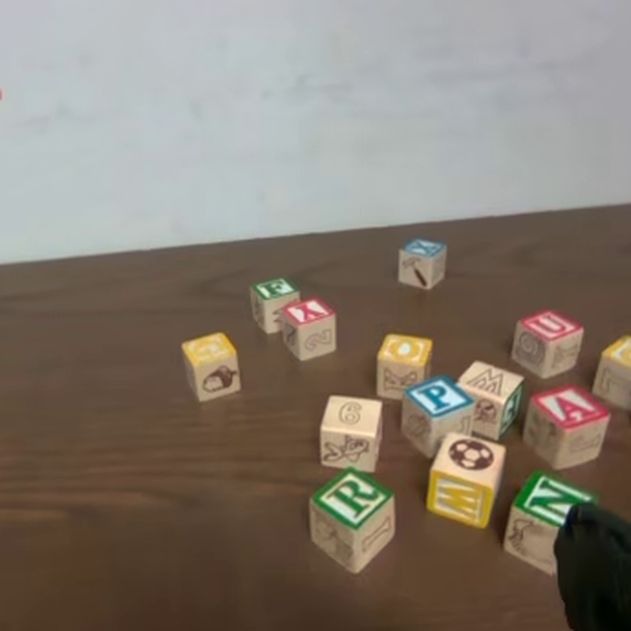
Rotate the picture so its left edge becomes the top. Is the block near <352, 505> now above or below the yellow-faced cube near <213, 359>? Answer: below
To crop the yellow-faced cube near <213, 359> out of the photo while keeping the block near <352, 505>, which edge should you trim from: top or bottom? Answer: top
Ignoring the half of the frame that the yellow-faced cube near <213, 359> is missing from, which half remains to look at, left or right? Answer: left
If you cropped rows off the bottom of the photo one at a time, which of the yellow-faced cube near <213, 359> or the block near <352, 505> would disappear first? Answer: the block
